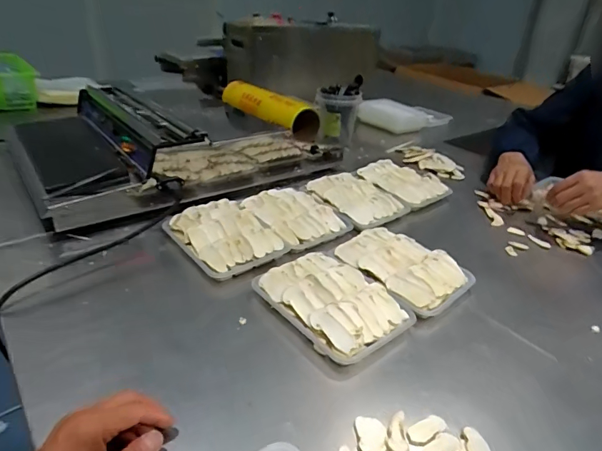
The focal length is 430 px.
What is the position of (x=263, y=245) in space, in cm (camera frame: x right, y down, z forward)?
(-5.4, 2.9, 61.6)

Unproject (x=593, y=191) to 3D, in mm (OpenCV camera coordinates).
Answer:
(489, -57, 711)

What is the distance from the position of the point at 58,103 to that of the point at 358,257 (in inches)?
39.57

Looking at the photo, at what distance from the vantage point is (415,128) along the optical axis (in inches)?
51.13

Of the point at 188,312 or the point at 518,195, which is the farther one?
the point at 518,195

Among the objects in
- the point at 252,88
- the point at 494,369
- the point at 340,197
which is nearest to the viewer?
the point at 494,369

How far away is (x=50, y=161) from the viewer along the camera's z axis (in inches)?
39.36

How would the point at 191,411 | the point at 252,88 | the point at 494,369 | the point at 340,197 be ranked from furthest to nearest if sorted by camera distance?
1. the point at 252,88
2. the point at 340,197
3. the point at 494,369
4. the point at 191,411

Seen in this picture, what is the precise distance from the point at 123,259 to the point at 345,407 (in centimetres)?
37.8

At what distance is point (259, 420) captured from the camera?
0.41 m

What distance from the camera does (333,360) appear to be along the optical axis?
1.541 feet

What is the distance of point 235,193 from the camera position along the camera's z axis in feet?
2.65

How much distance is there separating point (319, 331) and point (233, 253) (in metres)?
0.18

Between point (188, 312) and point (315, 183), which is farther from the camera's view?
point (315, 183)

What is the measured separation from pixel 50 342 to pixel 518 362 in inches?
21.13

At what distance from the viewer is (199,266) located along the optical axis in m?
0.60

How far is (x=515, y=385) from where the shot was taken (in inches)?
18.48

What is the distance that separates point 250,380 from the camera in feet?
1.48

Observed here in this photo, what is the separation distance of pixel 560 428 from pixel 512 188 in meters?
0.52

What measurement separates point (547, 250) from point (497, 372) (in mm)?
338

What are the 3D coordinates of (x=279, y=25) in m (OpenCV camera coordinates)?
(-0.065, -0.605, 1.287)

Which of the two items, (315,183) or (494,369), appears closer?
(494,369)

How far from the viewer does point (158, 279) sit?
1.934 ft
